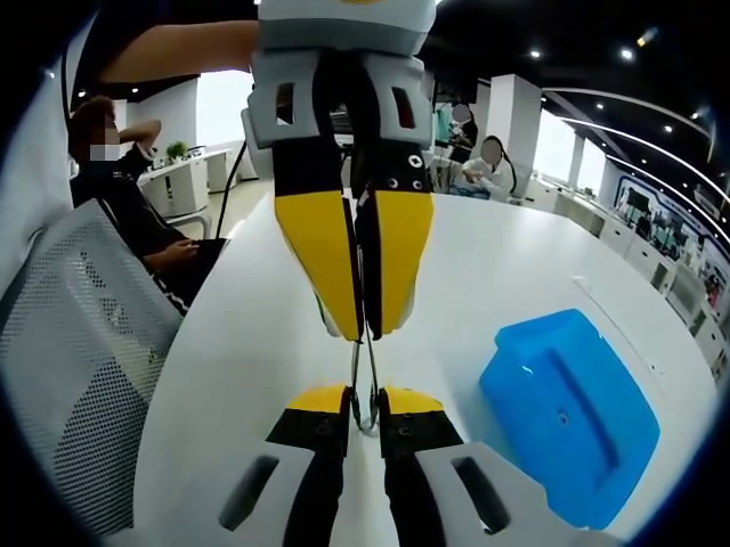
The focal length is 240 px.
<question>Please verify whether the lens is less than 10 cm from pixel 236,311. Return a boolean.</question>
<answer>false</answer>
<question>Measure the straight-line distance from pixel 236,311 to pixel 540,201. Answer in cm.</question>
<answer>approximately 344.0 cm</answer>
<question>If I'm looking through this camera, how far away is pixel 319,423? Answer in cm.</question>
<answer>approximately 7.2 cm</answer>
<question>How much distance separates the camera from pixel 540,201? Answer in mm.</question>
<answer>approximately 2444 mm</answer>
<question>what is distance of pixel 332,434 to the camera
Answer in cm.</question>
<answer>approximately 6.6 cm</answer>
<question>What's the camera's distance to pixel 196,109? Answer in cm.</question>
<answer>approximately 278.7 cm</answer>
